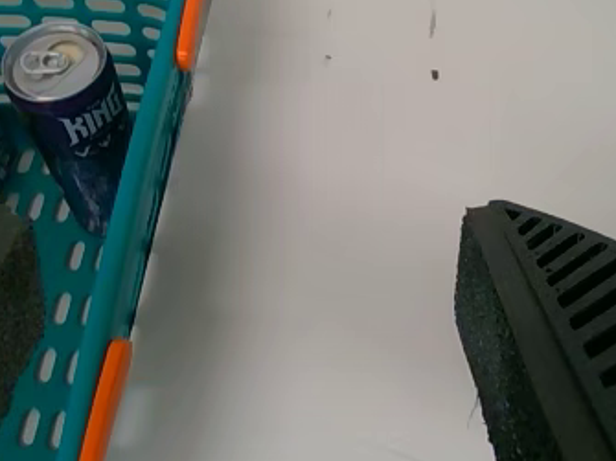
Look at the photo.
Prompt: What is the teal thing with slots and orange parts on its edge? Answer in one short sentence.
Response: It is a plastic basket.

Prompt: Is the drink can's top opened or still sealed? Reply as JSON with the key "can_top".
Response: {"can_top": "sealed"}

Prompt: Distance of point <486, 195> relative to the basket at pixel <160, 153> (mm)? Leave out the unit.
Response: 155

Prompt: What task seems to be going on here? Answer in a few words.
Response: Moving items into or out of a basket

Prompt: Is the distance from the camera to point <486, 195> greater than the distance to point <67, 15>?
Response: no

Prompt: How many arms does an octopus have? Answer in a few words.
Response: Eight arms

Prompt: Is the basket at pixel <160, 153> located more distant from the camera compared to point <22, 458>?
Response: no

